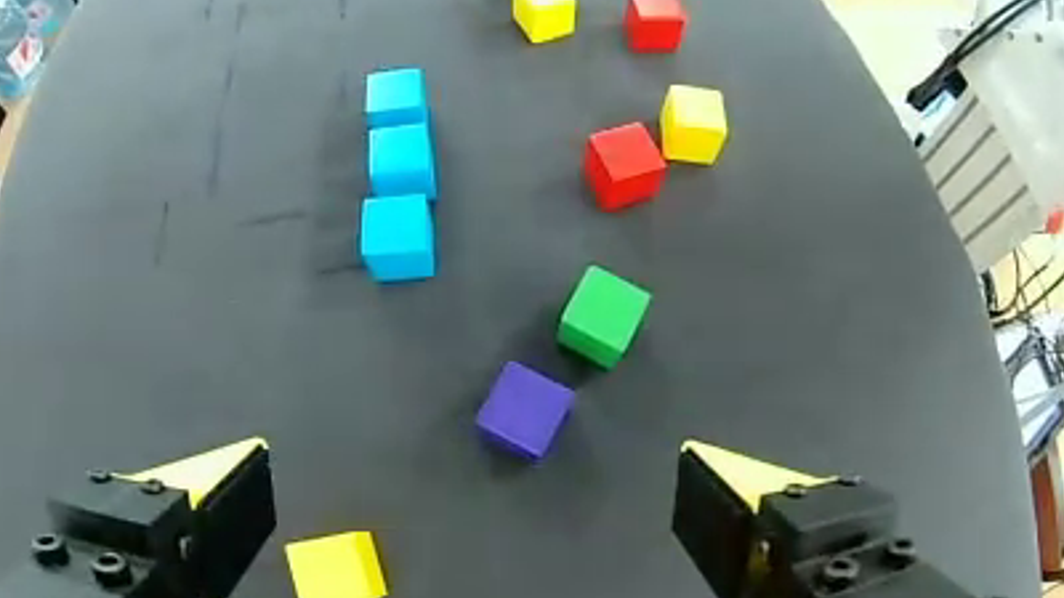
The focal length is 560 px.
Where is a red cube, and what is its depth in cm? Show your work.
Position in the image: (621, 166)
Edge pixels: (612, 128), (636, 201)
Size in pixels = √((636 − 612)² + (201 − 128)²) = 77 px
True size ≈ 3.9 cm
Depth = focal length × true size ÷ size in pixels = 560 × 3.9 ÷ 77 = 28.4 cm
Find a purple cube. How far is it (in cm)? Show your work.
Position in the image: (528, 407)
Edge pixels: (505, 448), (541, 377)
Size in pixels = √((541 − 505)² + (448 − 377)²) = 80 px
True size ≈ 3.2 cm
Depth = focal length × true size ÷ size in pixels = 560 × 3.2 ÷ 80 = 22.4 cm
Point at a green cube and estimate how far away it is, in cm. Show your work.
Position in the image: (602, 312)
Edge pixels: (583, 354), (620, 280)
Size in pixels = √((620 − 583)² + (354 − 280)²) = 83 px
True size ≈ 3.5 cm
Depth = focal length × true size ÷ size in pixels = 560 × 3.5 ÷ 83 = 23.6 cm
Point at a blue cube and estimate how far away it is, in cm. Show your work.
Position in the image: (397, 235)
Edge pixels: (393, 198), (399, 281)
Size in pixels = √((399 − 393)² + (281 − 198)²) = 83 px
True size ≈ 3.9 cm
Depth = focal length × true size ÷ size in pixels = 560 × 3.9 ÷ 83 = 26.3 cm
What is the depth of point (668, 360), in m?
0.249
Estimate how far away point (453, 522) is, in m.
0.222
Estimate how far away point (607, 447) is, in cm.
23.3
